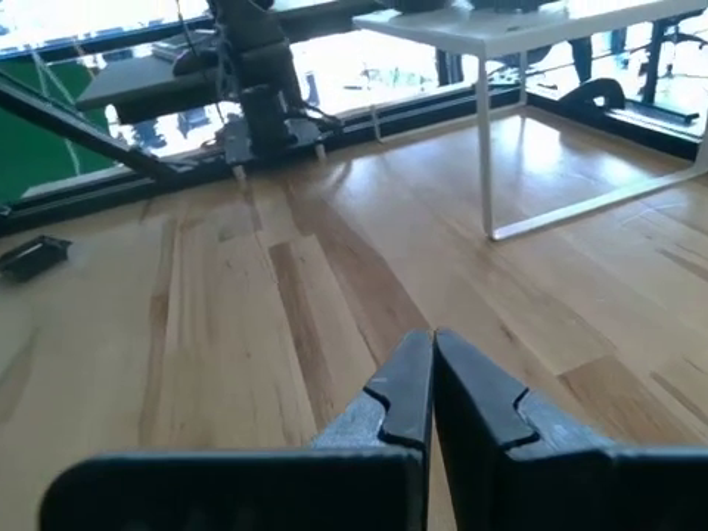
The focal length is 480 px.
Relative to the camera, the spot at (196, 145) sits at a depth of 27.5 inches.
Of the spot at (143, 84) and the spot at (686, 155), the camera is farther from the spot at (143, 84).
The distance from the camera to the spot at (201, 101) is 39.6 inches.
